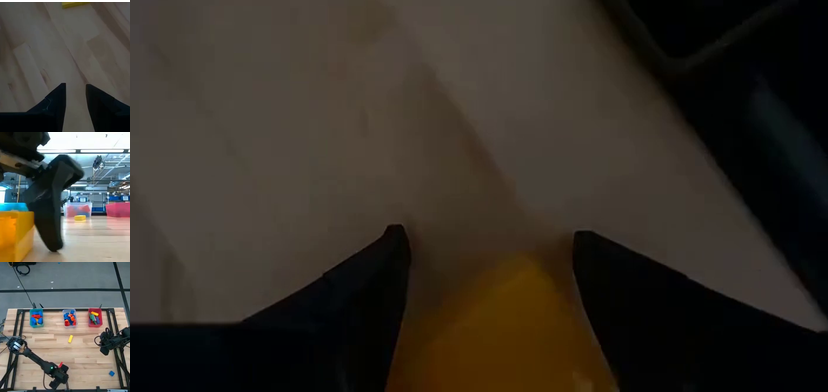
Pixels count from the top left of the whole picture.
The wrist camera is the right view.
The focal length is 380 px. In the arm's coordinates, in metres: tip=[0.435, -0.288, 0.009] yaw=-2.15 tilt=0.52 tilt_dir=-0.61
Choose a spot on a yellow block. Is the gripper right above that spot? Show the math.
Yellow block: at (494, 320)
Spot straight below the gripper: (497, 250)
Gap right in the picture ≈ -0.002 m
Gap up in the picture ≈ -0.019 m
Picture right, in the arm's axes = (cos(yaw), sin(yaw)) = (cos(-2.15), sin(-2.15)) = (-0.547, -0.837)
Picture up, in the arm's axes = (-sin(yaw), cos(yaw)) = (0.837, -0.547)
Move = gap right × picture right + gap up × picture up = -0.002 × (-0.547, -0.837) + (-0.019) × (0.837, -0.547) = (-0.015, 0.012) m
Target = tip + move = (0.435, -0.288) + (-0.015, 0.012) = (0.420, -0.276) m
Distance to move = √((-0.015)² + 0.012²) = 0.019 m
Lined up (within 0.02 m)? 0.019 < 0.02, so yes
